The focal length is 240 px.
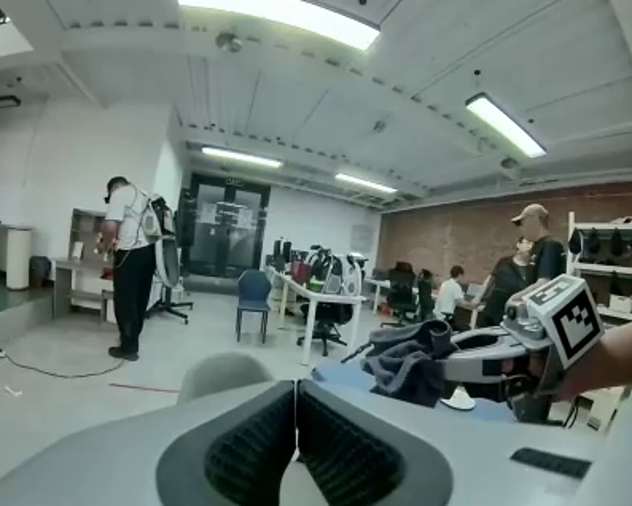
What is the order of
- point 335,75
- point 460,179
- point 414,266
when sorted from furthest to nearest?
point 414,266, point 460,179, point 335,75

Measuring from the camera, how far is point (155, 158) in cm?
262.1

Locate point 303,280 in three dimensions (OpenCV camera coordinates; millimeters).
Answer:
(-143, 317, 2730)

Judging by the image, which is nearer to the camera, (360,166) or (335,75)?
(335,75)

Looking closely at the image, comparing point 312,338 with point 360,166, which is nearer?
point 312,338

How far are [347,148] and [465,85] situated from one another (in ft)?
7.129

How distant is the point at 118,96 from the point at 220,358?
3.746 meters

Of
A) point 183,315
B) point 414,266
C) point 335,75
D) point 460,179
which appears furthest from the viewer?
point 414,266

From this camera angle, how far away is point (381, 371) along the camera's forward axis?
0.240m

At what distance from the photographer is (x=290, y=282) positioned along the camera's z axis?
3120mm

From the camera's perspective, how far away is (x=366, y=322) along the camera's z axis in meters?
4.350

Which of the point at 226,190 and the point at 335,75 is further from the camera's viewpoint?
the point at 226,190

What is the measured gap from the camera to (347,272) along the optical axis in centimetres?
251.8

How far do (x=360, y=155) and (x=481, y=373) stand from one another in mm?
4381

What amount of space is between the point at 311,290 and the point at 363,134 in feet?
8.062

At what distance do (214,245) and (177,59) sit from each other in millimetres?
4065

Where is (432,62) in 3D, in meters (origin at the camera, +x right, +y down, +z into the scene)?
(1.085, -1.742, 1.817)

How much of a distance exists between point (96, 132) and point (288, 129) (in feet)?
8.942

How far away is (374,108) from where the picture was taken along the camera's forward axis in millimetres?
2741

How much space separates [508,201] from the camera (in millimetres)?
3590

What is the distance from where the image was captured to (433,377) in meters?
0.226

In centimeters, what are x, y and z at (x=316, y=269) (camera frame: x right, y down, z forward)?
(0.1, 17.3, 249.5)

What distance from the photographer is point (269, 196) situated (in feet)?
17.841
